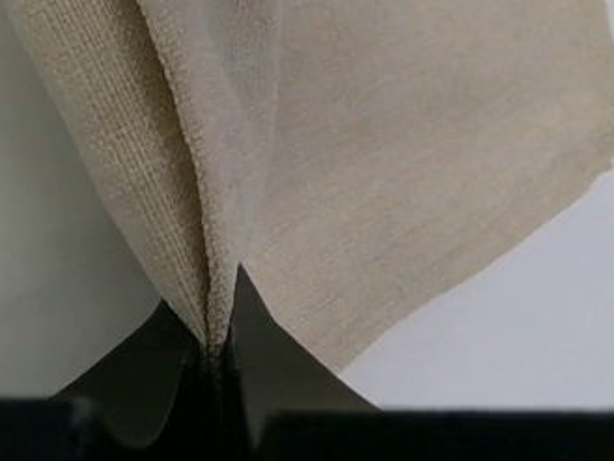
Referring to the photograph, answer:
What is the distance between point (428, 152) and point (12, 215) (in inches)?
5.23

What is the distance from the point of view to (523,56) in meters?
0.268

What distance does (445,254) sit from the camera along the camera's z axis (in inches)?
9.22

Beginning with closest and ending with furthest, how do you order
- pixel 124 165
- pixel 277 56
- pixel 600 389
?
pixel 124 165 < pixel 277 56 < pixel 600 389

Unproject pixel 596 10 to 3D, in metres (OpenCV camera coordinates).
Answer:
(0.117, -0.090, 0.304)

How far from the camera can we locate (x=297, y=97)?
18.7cm

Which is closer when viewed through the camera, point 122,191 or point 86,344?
point 122,191

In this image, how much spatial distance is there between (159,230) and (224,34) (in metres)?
0.061

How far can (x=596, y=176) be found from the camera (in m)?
0.302

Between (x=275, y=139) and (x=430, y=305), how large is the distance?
3.28 inches

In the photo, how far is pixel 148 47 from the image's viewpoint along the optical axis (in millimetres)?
122

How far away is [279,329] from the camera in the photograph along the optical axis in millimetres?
106

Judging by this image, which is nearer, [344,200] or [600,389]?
[344,200]

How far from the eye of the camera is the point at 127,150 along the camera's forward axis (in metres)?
0.118

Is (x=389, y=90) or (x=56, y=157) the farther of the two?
(x=389, y=90)

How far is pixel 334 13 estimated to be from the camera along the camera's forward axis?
0.200 metres

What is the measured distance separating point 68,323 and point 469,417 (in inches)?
5.07

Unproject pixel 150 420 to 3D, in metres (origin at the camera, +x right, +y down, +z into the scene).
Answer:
(-0.016, 0.019, 0.071)

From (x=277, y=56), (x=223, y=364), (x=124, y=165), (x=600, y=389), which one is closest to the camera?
(x=223, y=364)

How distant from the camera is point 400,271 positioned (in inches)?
8.60

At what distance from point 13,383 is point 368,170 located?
112 millimetres

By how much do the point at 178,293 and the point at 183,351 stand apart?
0.025 metres

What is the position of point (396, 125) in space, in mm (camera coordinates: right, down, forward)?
(26, -31, 218)
